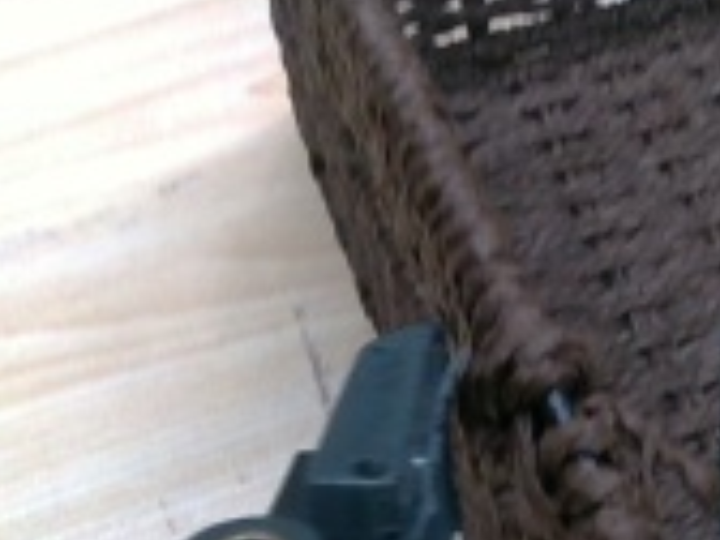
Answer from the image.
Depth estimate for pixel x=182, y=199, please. 0.272 m.
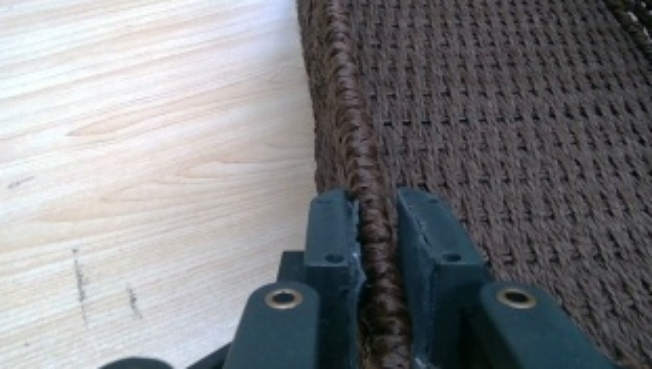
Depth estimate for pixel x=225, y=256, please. 0.223 m.
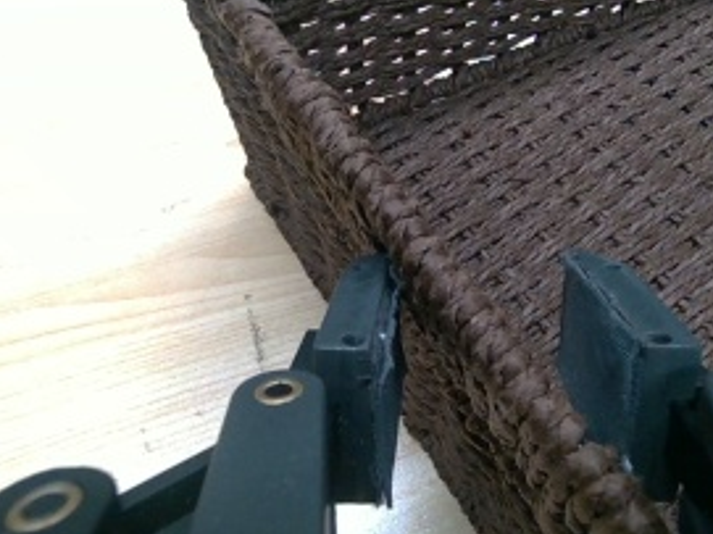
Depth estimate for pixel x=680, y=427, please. 0.069 m.
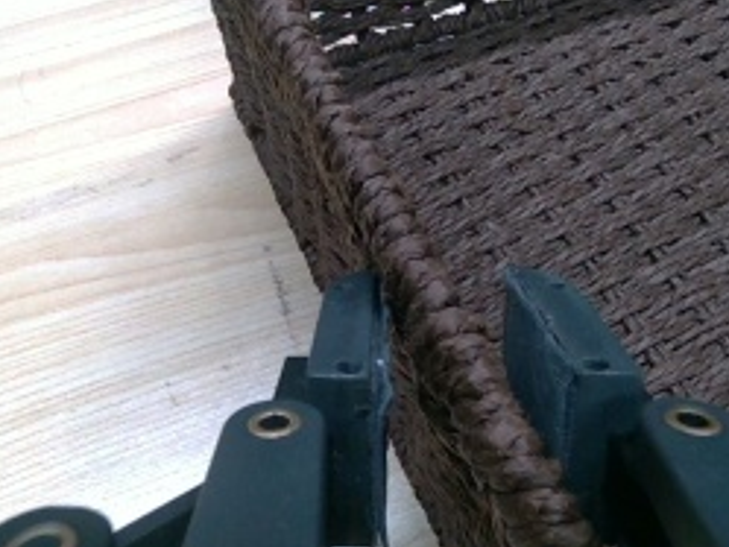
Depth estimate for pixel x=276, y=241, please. 0.231 m.
